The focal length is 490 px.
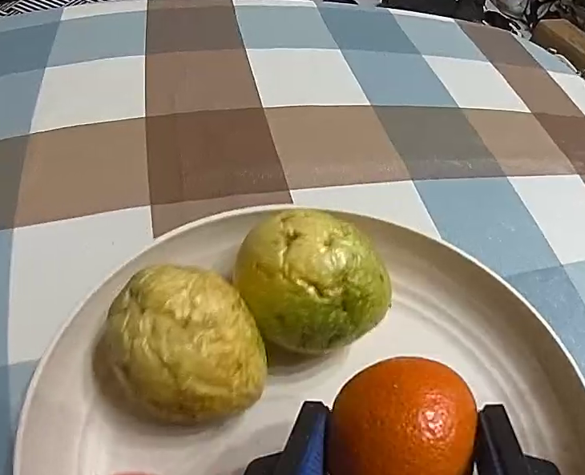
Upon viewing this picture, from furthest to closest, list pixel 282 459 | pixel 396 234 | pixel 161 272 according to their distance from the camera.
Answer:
1. pixel 396 234
2. pixel 161 272
3. pixel 282 459

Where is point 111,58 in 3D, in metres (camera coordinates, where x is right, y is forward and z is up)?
(-0.128, 0.308, 0.122)

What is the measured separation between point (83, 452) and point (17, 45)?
0.995 feet

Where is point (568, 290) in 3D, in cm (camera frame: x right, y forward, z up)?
(15.1, 24.1, -2.7)

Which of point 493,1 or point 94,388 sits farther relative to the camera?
point 493,1

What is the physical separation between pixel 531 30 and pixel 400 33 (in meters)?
1.58

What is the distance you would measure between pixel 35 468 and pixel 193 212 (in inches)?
5.45

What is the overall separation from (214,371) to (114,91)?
0.21 metres

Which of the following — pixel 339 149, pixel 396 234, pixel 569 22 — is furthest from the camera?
pixel 569 22

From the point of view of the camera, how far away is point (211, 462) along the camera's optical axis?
6.33 inches

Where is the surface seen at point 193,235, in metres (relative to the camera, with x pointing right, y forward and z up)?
(-0.039, 0.191, 0.001)

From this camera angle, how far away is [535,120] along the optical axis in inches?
13.59

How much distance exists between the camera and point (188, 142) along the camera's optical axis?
26.6cm

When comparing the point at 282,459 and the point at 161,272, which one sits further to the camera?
the point at 161,272

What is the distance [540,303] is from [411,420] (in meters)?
0.17

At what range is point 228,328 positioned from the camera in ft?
0.48

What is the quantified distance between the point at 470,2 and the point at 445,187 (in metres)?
1.61

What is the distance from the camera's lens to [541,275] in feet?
0.80

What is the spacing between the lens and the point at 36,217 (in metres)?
0.22

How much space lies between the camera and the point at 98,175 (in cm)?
24.3

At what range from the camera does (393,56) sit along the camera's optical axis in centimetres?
36.1

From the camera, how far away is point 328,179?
0.26 meters

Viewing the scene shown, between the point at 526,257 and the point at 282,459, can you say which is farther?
the point at 526,257
